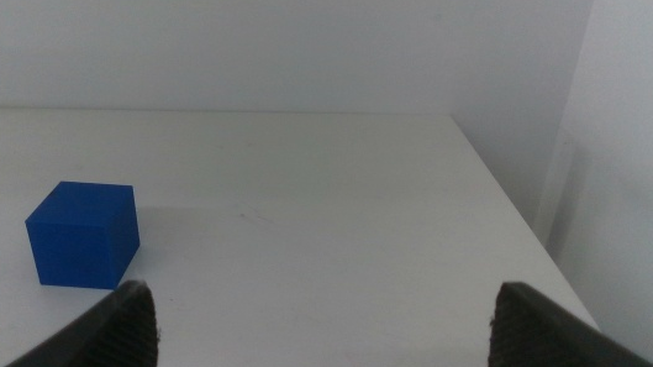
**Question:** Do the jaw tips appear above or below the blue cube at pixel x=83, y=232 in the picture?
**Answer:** In the picture, the jaw tips are below the blue cube at pixel x=83, y=232.

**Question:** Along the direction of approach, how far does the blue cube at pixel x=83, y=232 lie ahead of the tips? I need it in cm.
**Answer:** Along the tool axis, the blue cube at pixel x=83, y=232 sits beyond the tool tip by 21.3 cm.

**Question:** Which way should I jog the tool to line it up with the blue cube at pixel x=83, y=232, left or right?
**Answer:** Relative to my fingers, the blue cube at pixel x=83, y=232 is on my left.

